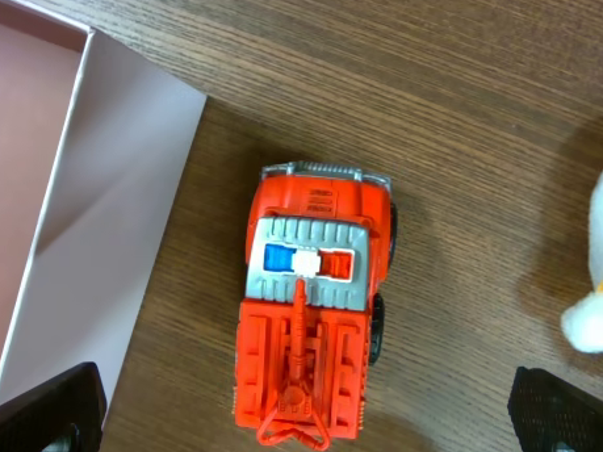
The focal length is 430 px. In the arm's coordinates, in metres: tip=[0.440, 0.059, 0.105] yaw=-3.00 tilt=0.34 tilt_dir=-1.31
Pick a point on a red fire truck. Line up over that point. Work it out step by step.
Red fire truck: pixel (310, 309)
Going straight down, the gripper lands at: (324, 318)
Gap right in the image ≈ -0.005 m
Gap up in the image ≈ 0.004 m
Image right, in the arm's axes = (cos(yaw), sin(yaw)) = (cos(-3.00), sin(-3.00)) = (-0.990, -0.141)
Image up, in the arm's axes = (-sin(yaw), cos(yaw)) = (0.141, -0.990)
Move = gap right × image right + gap up × image up = -0.005 × (-0.990, -0.141) + 0.004 × (0.141, -0.990) = (0.006, -0.003) m
Target = tip + move = (0.440, 0.059) + (0.006, -0.003) = (0.446, 0.056) m
Length of the move = √(0.006² + (-0.003)²) = 0.007 m
Lined up already (within 0.02 m)? 0.007 < 0.02, so yes
